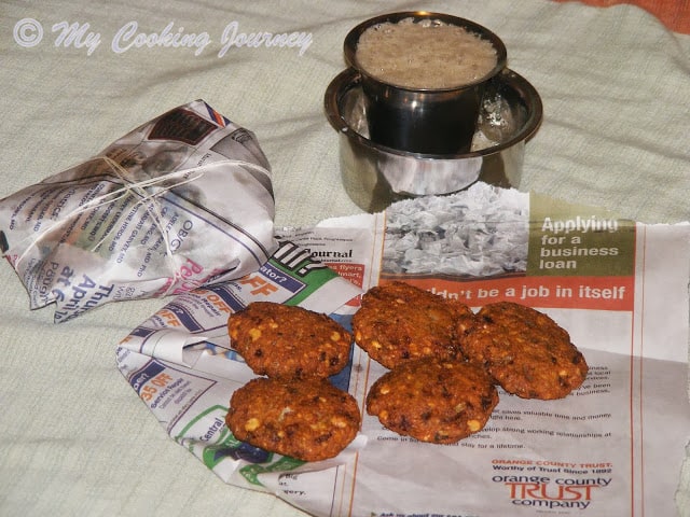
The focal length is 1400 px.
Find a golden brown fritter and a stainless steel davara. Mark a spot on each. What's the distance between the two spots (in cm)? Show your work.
Golden brown fritter: pixel (294, 417), depth ≈ 59.4 cm
Stainless steel davara: pixel (422, 169), depth ≈ 68.6 cm
Offset in the image plane ≈ 12.5 cm
Depth offset = 68.6 - 59.4 = 9.2 cm
Distance = √(offset in the image plane² + depth offset²) = √(12.5² + 9.2²) = 15.5 cm
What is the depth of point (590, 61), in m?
0.855
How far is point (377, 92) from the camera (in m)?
0.692
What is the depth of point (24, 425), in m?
0.621
